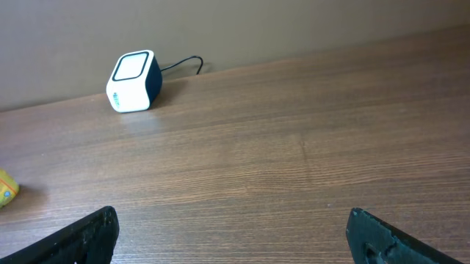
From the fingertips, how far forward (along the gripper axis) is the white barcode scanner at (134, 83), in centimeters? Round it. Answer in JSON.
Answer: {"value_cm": 39}
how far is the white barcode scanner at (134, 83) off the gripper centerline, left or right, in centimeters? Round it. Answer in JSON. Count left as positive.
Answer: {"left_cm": 20}
